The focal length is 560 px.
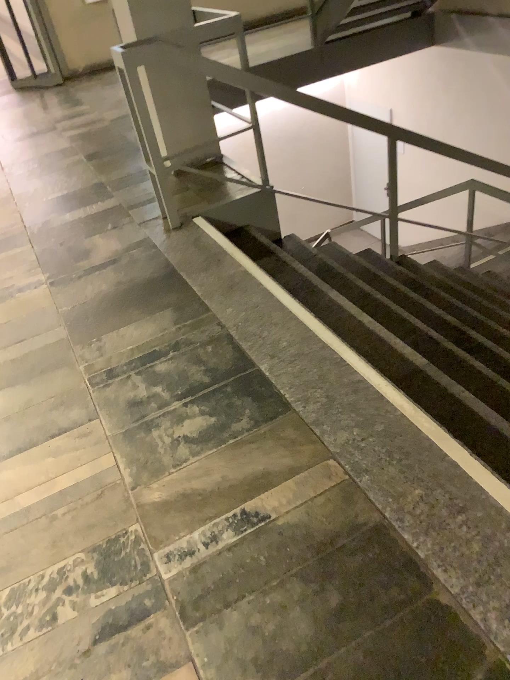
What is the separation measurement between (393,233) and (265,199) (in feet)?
3.00

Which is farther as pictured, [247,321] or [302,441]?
[247,321]

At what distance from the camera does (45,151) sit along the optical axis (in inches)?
189

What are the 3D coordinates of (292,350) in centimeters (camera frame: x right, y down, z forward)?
(14, 7, 210)

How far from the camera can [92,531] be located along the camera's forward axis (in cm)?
160

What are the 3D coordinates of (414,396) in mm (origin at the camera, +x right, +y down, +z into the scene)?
(573, 225, 2012)

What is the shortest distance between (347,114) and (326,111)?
0.21 meters

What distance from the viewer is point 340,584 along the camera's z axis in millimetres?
1359

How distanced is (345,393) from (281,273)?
1048mm

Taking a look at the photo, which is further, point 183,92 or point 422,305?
point 183,92

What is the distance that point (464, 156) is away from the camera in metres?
3.85

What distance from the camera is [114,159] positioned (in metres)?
4.33

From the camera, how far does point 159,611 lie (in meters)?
1.39

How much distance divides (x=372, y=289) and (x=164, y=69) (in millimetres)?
1526

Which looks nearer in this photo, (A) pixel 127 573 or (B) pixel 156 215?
(A) pixel 127 573

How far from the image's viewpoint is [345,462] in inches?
64.8

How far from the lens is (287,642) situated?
1273 millimetres

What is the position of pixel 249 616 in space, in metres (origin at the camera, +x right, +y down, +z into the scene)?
(-0.01, 0.67, 1.34)

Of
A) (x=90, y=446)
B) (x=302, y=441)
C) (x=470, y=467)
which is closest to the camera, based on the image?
(x=470, y=467)

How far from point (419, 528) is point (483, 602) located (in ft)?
0.73

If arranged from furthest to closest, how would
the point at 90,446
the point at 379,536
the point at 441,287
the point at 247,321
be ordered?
the point at 441,287 > the point at 247,321 > the point at 90,446 > the point at 379,536

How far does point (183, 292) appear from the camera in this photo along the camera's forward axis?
2.58m

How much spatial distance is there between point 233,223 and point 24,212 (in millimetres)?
1463
